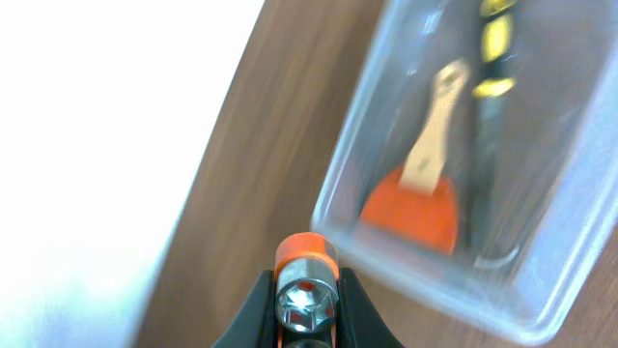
lens-to-point (243, 132) distance: 44.9cm.
range to point (79, 114): 32.2cm.
measured distance point (149, 271) to point (100, 114): 25.8cm.
viewer distance to point (27, 101): 28.5cm.
camera depth of point (100, 114): 33.8cm.
how much farther point (149, 271) is than point (471, 74): 16.4cm.
